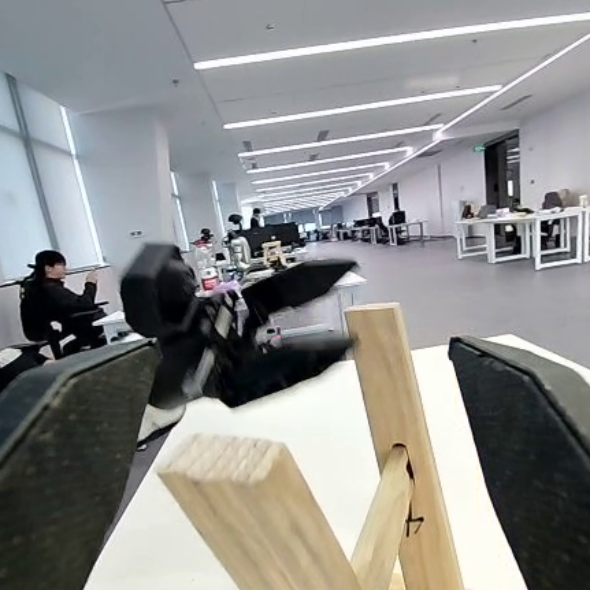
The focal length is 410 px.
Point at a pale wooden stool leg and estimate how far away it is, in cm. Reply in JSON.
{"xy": [241, 490], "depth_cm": 10.2}
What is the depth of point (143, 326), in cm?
25.4
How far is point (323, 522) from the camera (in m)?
0.127
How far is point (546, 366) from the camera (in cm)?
7.3
